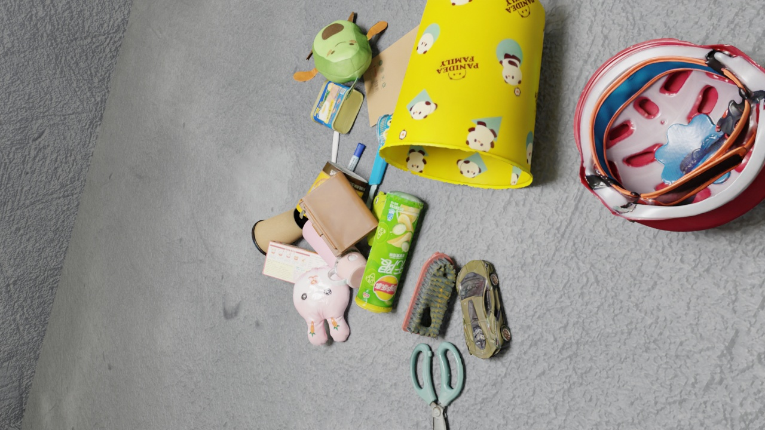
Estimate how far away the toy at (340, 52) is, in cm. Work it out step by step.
Edge pixels: (293, 78), (386, 22)
Actual span parallel to the image plane ~ 22.9 cm
Span in the image = sqrt((386 - 293)**2 + (78 - 22)**2) = 109 px
Focal length ~ 550 px
Distance from the camera = focal length * actual span / span in the image = 550 * 22.9 / 109 = 115.6 cm
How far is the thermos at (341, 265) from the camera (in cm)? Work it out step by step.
Edge pixels: (304, 223), (362, 276)
Actual span parallel to the image plane ~ 15.7 cm
Span in the image = sqrt((362 - 304)**2 + (276 - 223)**2) = 79 px
Distance from the camera = focal length * actual span / span in the image = 550 * 15.7 / 79 = 109.3 cm
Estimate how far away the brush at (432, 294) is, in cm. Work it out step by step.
Edge pixels: (445, 254), (418, 334)
Actual span parallel to the image plane ~ 14.4 cm
Span in the image = sqrt((445 - 418)**2 + (334 - 254)**2) = 84 px
Distance from the camera = focal length * actual span / span in the image = 550 * 14.4 / 84 = 94.3 cm
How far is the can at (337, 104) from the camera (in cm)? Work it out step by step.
Edge pixels: (346, 85), (327, 127)
Actual span parallel to the image plane ~ 9.9 cm
Span in the image = sqrt((346 - 327)**2 + (127 - 85)**2) = 46 px
Distance from the camera = focal length * actual span / span in the image = 550 * 9.9 / 46 = 118.4 cm
